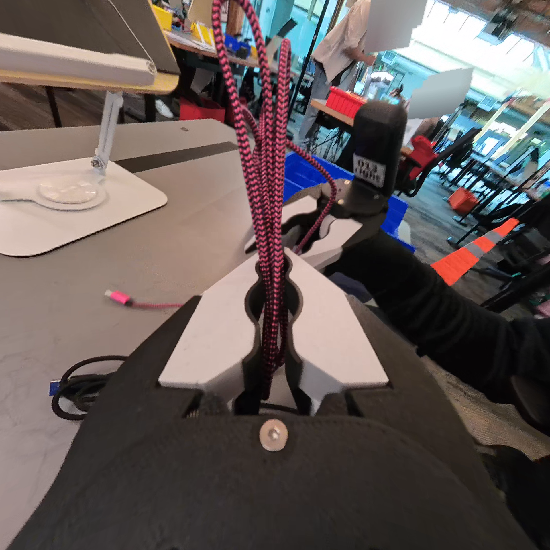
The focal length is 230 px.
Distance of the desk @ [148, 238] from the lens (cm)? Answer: Approximately 33.1cm.
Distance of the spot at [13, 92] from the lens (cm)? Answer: Approximately 183.1cm.
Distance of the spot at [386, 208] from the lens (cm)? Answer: Approximately 25.1cm.
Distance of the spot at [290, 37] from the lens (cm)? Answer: Approximately 480.0cm.
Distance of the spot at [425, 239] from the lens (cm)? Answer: Approximately 268.5cm.
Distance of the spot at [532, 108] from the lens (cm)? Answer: Approximately 461.1cm.
